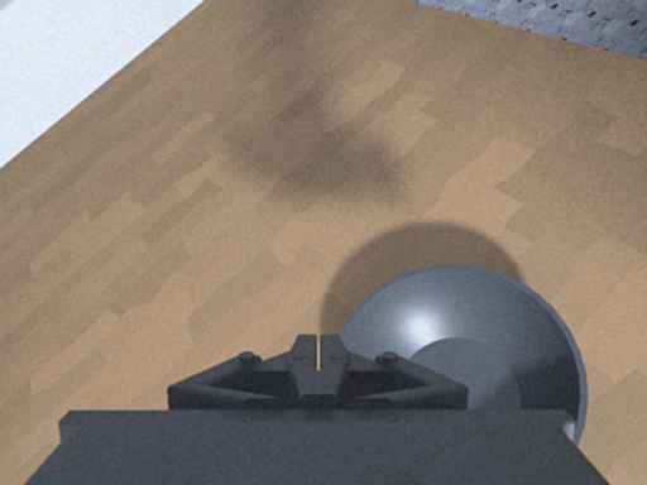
The estimated depth of the bowl at (475, 337) from the camera is 27.1 centimeters.
The bowl at (475, 337) and the spot at pixel (110, 154) are 50.4 centimeters apart.
The depth of the spot at pixel (202, 54) is 63.6 centimeters.
Of the spot at pixel (47, 394) and the spot at pixel (631, 152), the one in front from the camera's view is the spot at pixel (631, 152).
Measured from the camera, the spot at pixel (439, 1) is 208.1 centimeters away.
